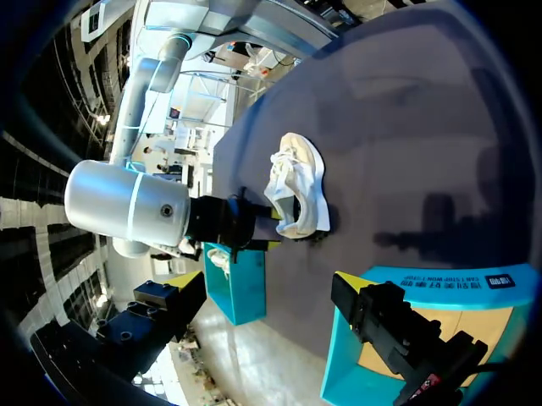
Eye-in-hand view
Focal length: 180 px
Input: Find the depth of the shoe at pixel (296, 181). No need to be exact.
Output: approx. 39 cm
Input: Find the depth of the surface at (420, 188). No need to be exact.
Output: approx. 23 cm
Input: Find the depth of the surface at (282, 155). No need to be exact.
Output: approx. 43 cm
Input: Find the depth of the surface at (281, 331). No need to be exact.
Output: approx. 55 cm
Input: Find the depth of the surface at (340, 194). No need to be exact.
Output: approx. 39 cm
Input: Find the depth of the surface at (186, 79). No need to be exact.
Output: approx. 268 cm
